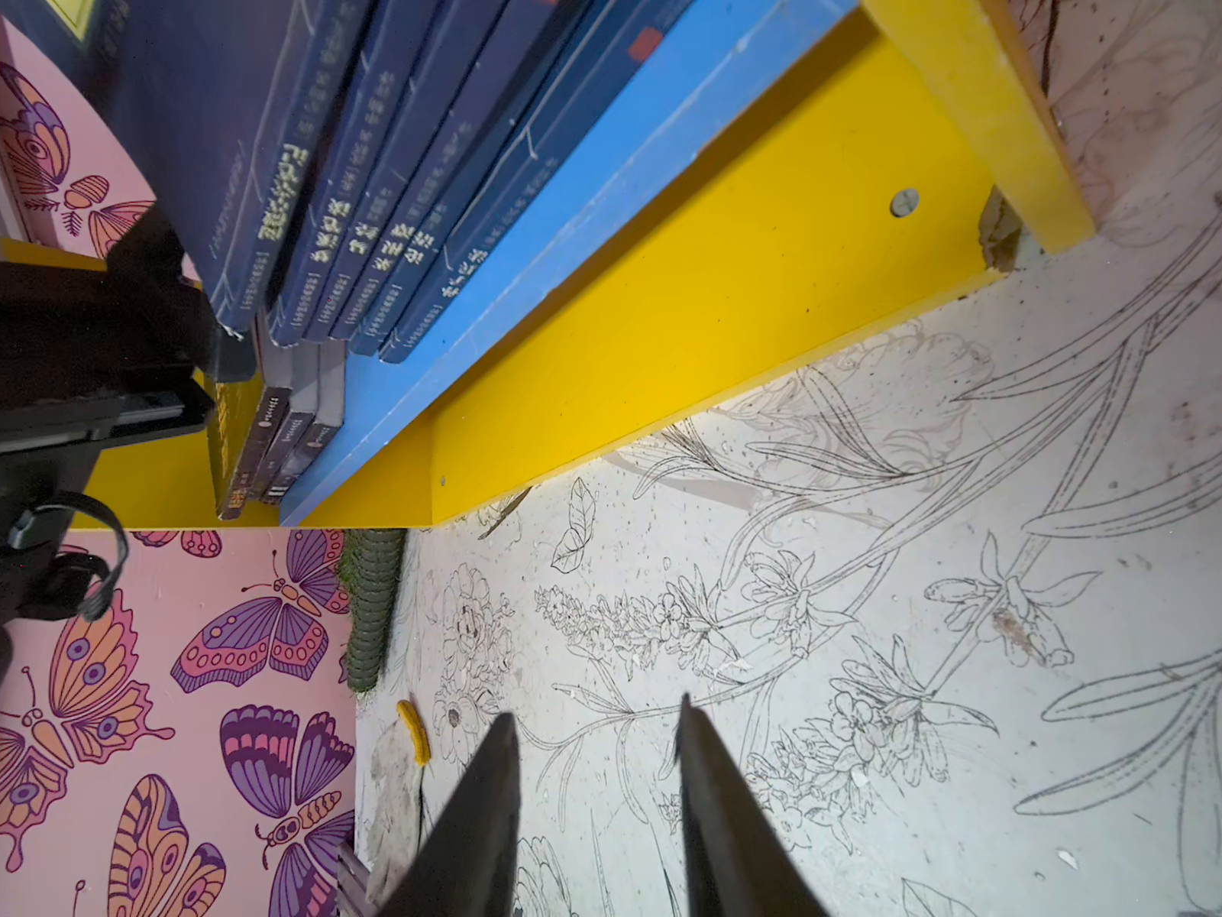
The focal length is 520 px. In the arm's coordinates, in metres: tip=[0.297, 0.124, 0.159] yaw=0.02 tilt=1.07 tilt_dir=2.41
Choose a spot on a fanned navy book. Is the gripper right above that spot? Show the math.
Fanned navy book: pixel (208, 81)
Where the gripper would land: (922, 644)
Offset right in the picture: about -0.061 m
Offset up in the picture: about 0.137 m
Picture right, in the arm's axes = (cos(yaw), sin(yaw)) = (cos(0.02), sin(0.02)) = (1.000, 0.020)
Picture up, in the arm's axes = (-sin(yaw), cos(yaw)) = (-0.020, 1.000)
Move = offset right * picture right + offset up * picture up = -0.061 * (1.000, 0.020) + 0.137 * (-0.020, 1.000) = (-0.064, 0.136) m
New position = tip + move = (0.297, 0.124) + (-0.064, 0.136) = (0.233, 0.260) m
Distance to move = sqrt((-0.064)^2 + 0.136^2) = 0.150 m
Lined up (within 0.02 m)? 0.150 >= 0.02, so no
